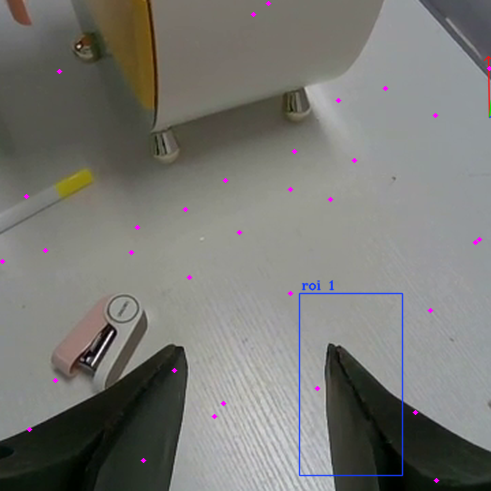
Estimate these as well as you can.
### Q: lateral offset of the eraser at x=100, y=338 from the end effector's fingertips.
4.4 inches left, approximately.

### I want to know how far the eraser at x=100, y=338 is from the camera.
It's roughly 14.0 inches from the lens.

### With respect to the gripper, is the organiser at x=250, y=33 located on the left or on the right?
Left, judging by the image.

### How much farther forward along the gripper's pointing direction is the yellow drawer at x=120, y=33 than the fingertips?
Estimated 10.2 inches.

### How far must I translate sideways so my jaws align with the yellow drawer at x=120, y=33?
Estimate: 3.7 inches left.

